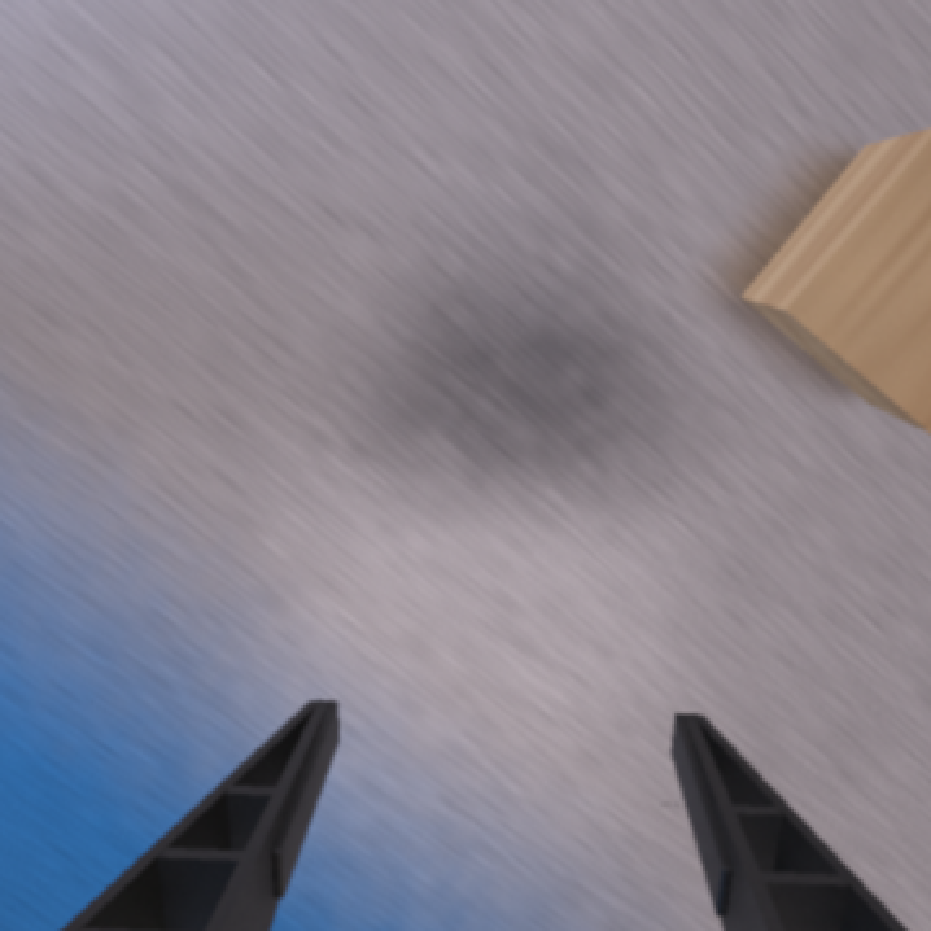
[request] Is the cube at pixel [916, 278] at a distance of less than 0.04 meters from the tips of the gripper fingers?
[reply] No.
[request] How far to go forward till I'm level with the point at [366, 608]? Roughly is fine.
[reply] Roughly 0.08 meters ahead of the tips.
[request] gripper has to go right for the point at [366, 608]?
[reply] No.
